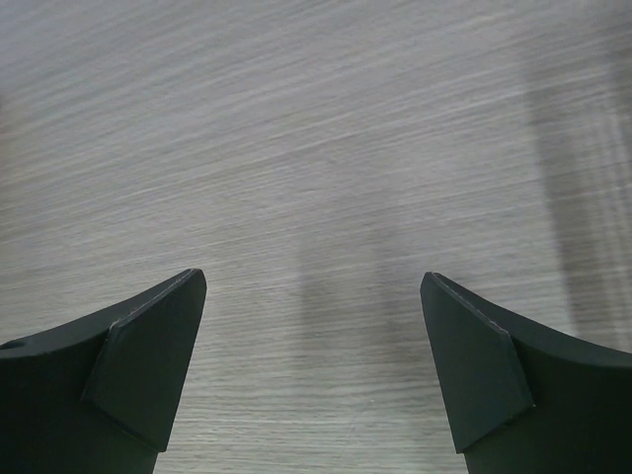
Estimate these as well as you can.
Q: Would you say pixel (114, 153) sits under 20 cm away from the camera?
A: no
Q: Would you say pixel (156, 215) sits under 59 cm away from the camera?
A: yes
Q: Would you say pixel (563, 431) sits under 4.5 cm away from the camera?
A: no
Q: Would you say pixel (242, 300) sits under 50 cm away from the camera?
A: yes
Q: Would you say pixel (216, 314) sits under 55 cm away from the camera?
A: yes
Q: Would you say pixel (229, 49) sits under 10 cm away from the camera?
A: no
